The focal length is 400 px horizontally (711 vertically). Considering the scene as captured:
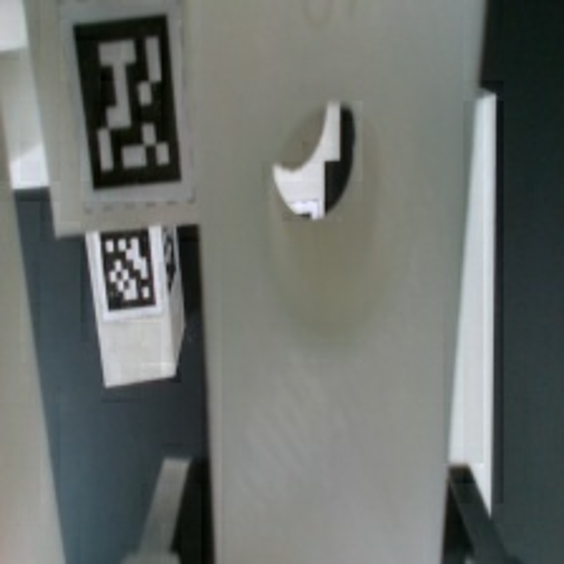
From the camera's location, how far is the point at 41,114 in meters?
0.091

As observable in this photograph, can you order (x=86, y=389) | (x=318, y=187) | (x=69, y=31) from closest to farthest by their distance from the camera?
(x=69, y=31) → (x=318, y=187) → (x=86, y=389)

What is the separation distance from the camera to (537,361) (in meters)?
0.214

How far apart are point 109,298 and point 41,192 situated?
0.049 meters

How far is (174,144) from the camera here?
0.092 meters

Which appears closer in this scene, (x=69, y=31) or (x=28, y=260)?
(x=69, y=31)

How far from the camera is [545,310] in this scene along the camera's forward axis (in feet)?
0.681

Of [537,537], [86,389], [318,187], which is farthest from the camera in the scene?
[537,537]

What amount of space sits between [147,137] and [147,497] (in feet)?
0.556

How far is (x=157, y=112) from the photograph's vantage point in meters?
0.090

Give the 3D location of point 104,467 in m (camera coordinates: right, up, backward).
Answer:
(-0.101, -0.060, -0.223)

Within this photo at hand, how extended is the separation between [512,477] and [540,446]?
0.018 m

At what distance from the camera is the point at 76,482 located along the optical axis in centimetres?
22.4

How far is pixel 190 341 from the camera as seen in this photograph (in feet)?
0.685

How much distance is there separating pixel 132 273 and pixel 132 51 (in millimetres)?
98

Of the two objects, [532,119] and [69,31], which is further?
[532,119]

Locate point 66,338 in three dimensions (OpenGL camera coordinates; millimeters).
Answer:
(-113, -18, -206)

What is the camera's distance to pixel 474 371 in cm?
17.8

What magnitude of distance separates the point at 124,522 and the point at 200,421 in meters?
0.060

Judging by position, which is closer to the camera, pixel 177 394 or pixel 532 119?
pixel 532 119

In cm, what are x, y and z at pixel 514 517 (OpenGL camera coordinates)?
(13.5, -8.0, -23.6)

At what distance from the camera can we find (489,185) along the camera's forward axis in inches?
6.31

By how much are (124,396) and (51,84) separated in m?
0.143
